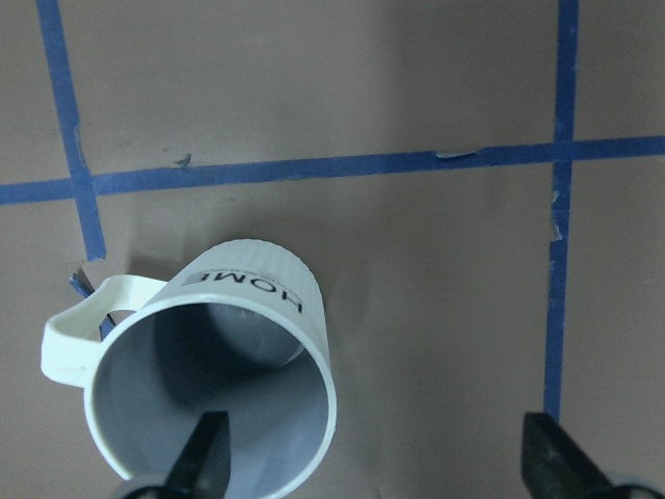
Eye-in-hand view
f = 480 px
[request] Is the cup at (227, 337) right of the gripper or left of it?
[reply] Left.
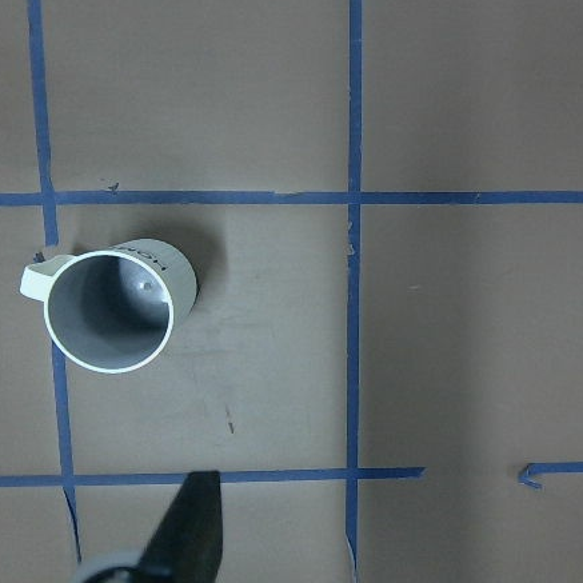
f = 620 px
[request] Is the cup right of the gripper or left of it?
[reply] Left.
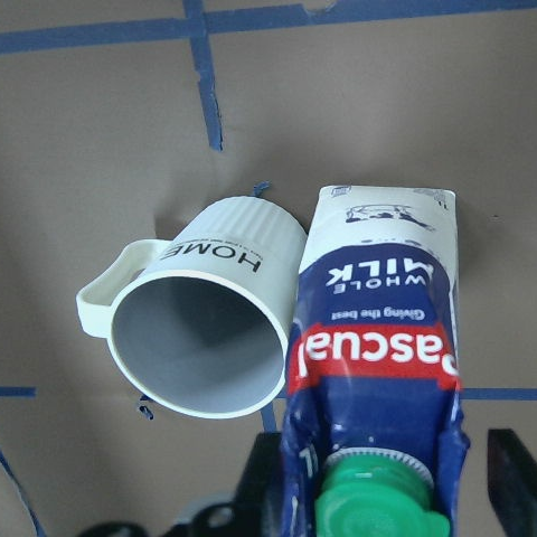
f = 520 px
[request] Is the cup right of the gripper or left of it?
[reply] Left.
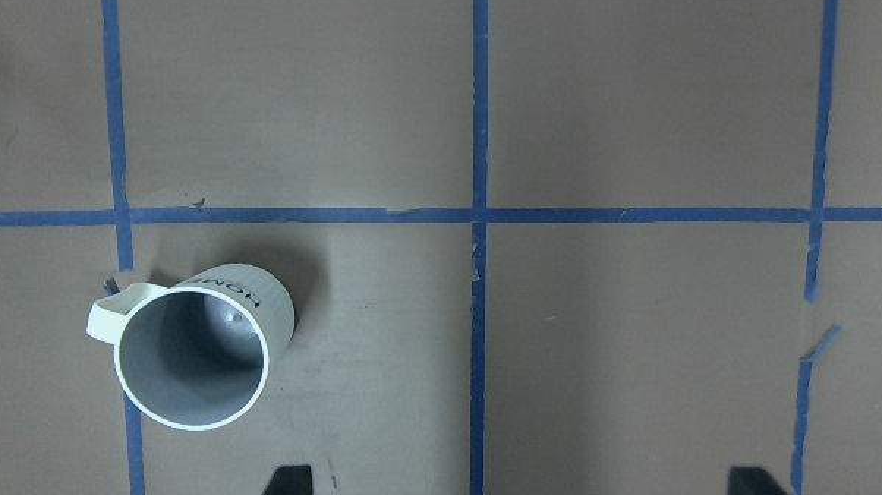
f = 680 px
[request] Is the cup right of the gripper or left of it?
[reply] Left.
